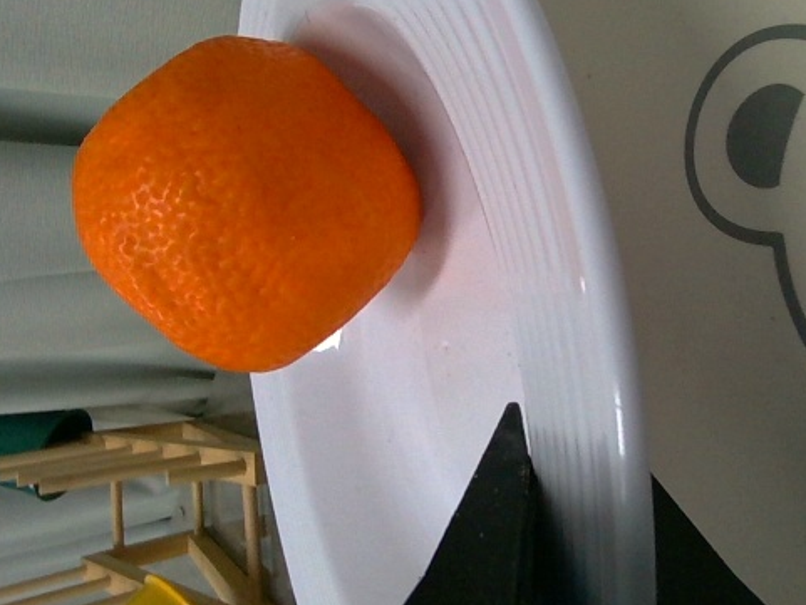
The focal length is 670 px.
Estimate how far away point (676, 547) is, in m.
0.071
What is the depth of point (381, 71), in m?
0.149
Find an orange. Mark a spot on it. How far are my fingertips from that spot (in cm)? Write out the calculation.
Where the fingertips would meet: pixel (530, 421), depth ≈ 10.0 cm
Orange: pixel (245, 205), depth ≈ 12.3 cm
Forward = object depth − fingertip depth = 12.3 − 10.0 = 2.3 cm
Right of the fingertips ≈ -5.1 cm
Down from the fingertips ≈ -3.5 cm
Total distance = √(forward² + right² + down²) = √(2.3² + (-5.1)² + (-3.5)²) = 6.6 cm
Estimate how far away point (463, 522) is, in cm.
7.5
